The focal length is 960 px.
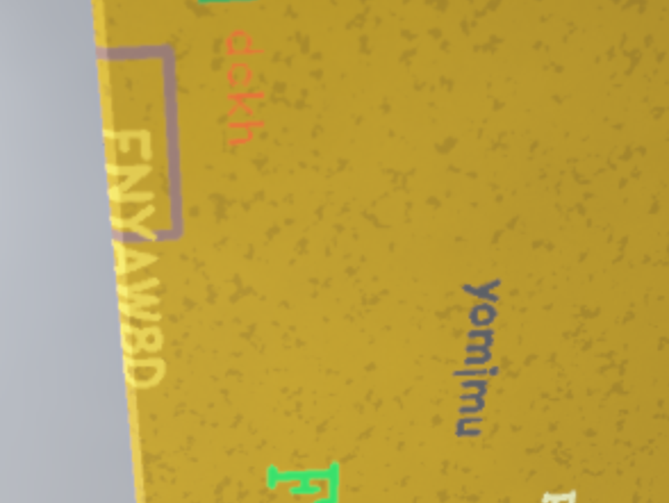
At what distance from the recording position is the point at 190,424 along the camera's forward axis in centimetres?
19.3

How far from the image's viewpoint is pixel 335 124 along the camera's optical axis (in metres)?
0.173

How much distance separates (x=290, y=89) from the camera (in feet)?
0.555

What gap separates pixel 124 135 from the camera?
167 mm

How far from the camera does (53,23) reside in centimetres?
99.0

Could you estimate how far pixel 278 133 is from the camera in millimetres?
172

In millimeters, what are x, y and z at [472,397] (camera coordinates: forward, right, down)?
(201, 28, 30)

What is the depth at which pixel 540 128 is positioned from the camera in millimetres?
180

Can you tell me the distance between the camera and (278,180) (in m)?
0.175

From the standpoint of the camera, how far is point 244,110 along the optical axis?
0.169 metres
